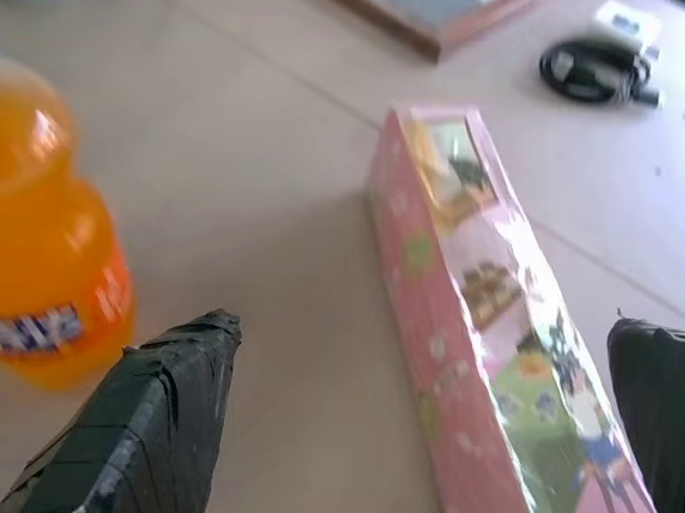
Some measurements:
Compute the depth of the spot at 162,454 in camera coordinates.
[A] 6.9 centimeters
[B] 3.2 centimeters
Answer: [A]
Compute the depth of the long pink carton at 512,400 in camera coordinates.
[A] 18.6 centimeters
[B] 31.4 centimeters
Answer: [A]
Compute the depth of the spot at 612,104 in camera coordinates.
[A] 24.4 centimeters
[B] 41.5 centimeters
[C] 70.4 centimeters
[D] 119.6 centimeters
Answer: [B]
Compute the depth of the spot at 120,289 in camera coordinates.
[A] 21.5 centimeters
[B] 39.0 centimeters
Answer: [A]
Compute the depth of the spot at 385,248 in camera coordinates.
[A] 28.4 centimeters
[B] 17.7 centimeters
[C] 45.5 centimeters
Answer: [A]
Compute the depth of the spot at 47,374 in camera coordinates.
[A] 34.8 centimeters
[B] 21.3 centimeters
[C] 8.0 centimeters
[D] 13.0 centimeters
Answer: [B]
